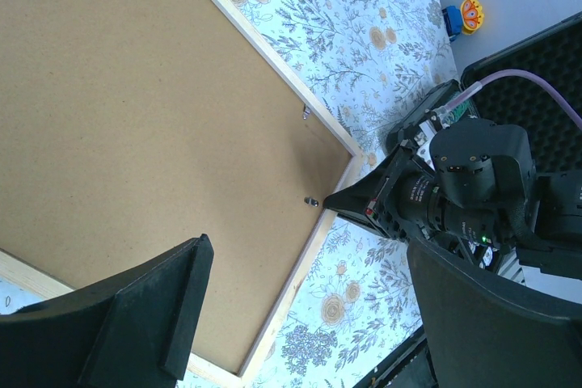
How far away is the brown board at pixel [146, 145] from the hand's fingertips, in cm? Just the number.
=> 24.8
